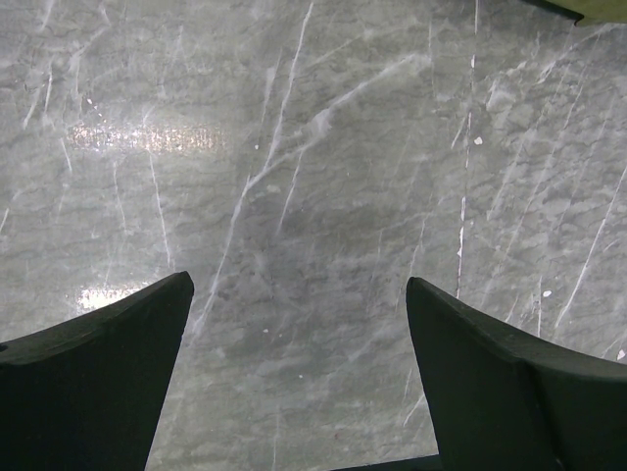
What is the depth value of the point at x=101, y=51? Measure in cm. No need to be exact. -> 22 centimeters from the camera.
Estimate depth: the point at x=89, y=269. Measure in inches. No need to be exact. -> Maybe 9 inches.
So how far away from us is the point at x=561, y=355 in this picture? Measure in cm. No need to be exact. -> Roughly 7 centimeters from the viewpoint.
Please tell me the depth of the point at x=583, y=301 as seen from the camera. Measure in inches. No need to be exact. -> Somewhere near 13 inches.
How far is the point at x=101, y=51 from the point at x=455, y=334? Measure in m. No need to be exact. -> It comes to 0.25 meters.
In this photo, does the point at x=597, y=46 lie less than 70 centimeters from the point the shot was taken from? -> Yes.
